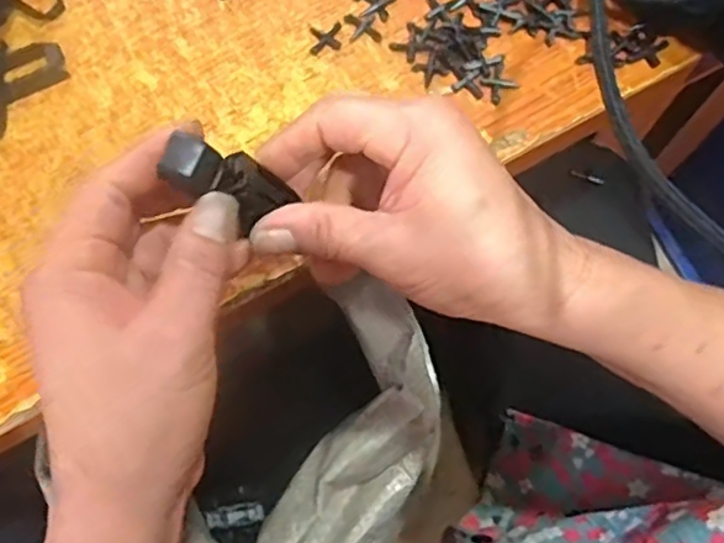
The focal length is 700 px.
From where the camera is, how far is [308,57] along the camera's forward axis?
38.0 cm

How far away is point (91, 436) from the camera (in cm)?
21.8

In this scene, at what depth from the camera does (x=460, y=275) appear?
0.259m

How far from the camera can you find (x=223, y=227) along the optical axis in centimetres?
25.7

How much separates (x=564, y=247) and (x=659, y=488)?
0.263 meters

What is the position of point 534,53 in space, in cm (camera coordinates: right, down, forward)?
(9.2, -11.7, 37.8)

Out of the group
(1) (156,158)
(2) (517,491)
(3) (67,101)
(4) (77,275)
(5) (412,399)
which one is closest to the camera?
(4) (77,275)

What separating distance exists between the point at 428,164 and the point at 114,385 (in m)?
0.130

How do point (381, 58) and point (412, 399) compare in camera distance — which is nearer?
point (381, 58)

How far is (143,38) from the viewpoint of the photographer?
0.385m

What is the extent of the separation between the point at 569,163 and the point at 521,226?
272 mm

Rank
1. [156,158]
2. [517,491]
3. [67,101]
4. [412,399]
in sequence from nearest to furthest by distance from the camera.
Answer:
[156,158] → [67,101] → [412,399] → [517,491]

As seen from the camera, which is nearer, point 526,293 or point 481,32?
point 526,293

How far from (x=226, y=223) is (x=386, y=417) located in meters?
0.201

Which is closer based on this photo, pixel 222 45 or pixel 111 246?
pixel 111 246

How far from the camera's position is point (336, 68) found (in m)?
0.378

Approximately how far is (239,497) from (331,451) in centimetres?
33.0

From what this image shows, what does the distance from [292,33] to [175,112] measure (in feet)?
0.259

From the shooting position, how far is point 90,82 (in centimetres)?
37.4

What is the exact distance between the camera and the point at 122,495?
21.7 centimetres

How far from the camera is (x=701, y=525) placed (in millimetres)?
303

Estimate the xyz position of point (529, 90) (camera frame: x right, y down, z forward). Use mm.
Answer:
(88, -96, 373)

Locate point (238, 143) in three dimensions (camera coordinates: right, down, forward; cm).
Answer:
(-6.6, -6.8, 36.7)
